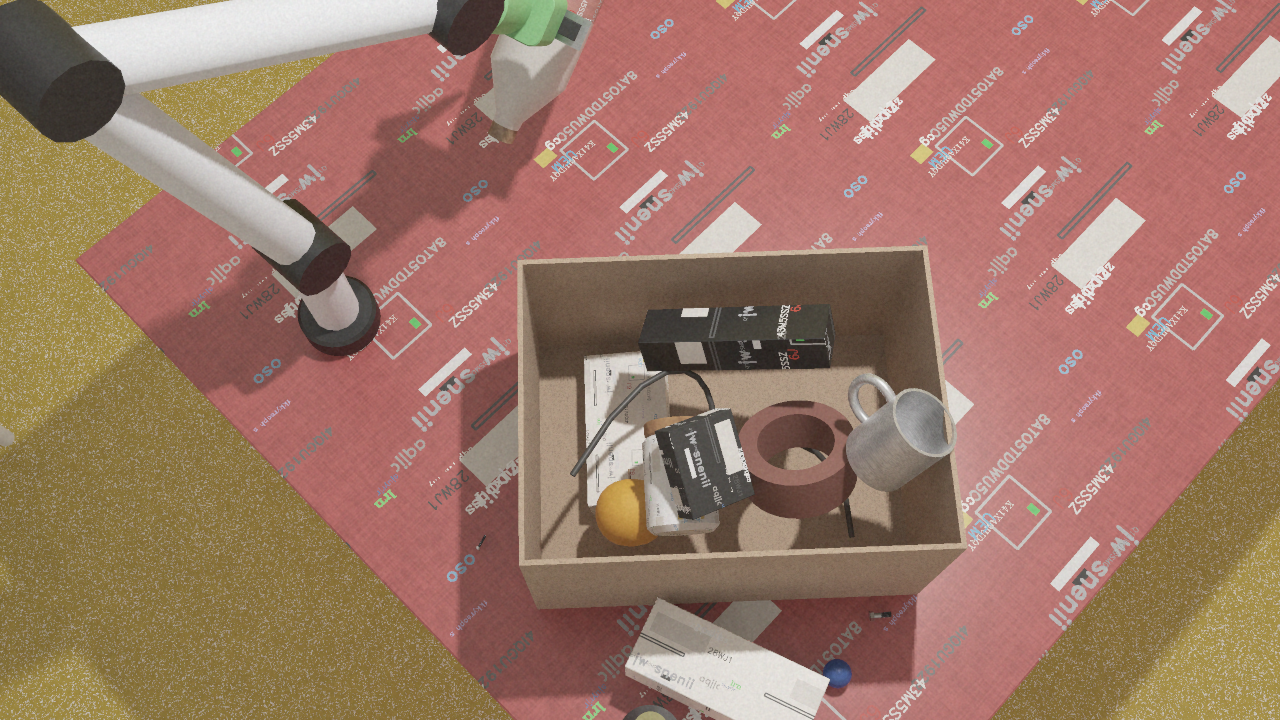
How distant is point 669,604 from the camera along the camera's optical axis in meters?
1.27

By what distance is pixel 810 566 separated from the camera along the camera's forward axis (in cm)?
118.3

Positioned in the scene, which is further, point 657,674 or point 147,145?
point 657,674

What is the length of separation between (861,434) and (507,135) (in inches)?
20.30

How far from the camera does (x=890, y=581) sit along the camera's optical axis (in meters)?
1.27

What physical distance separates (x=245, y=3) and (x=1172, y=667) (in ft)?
5.96

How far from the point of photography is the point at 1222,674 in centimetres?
209.1

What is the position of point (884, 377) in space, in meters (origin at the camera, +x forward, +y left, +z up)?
(1.424, -0.274, -0.020)

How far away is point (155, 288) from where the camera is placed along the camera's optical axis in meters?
1.47

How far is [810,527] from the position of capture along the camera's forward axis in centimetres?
136.3

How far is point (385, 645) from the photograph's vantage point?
2.11 meters

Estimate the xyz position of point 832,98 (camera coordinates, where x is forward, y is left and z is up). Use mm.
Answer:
(1558, -236, 320)

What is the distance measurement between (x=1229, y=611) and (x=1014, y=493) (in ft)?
3.23

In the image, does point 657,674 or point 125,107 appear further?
point 657,674

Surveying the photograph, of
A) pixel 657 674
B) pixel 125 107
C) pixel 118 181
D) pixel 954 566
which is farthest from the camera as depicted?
pixel 118 181

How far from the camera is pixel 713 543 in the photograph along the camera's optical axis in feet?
4.45

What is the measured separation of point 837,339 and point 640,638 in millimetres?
416
